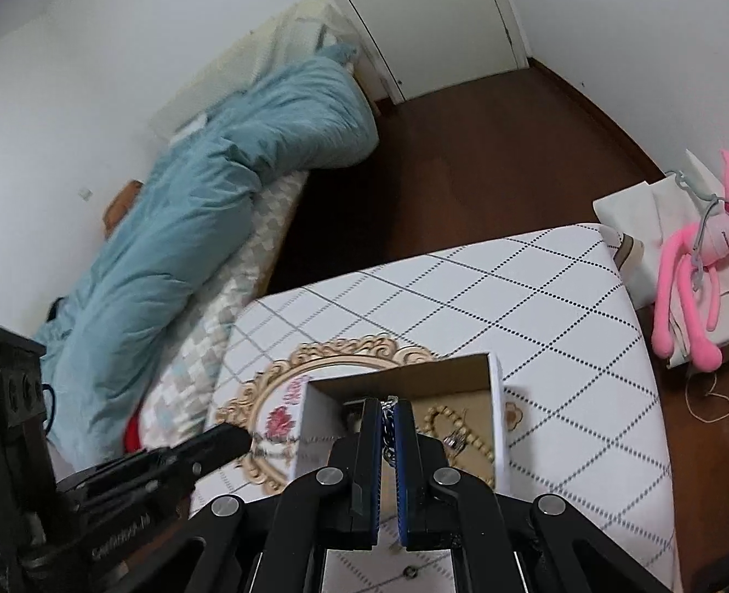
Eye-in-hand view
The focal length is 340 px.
- I'm wondering how far the point at column 541, row 227 is from the point at column 404, row 74. Give it in cm. Digits only.
= 150.3
- Distance from the point at column 260, row 320 to the point at column 225, row 73? Give it in cm. Digits only.
= 201.3
- Which is further into the scene, the point at column 603, row 99 or the point at column 632, row 552?
= point at column 603, row 99
- Give the depth of the point at column 260, row 320 relative to the camera. Give it in cm. Digits only.
= 52.1
- how far apart the point at column 603, row 99 and the point at column 632, row 552
Give it in cm. Digits only.
= 143.8
- Who's farther from the camera here, the point at column 404, row 74 or the point at column 323, row 68?
= point at column 404, row 74
- Report the depth value at the point at column 225, row 73. Give it in cm. Digits only.
= 168.6
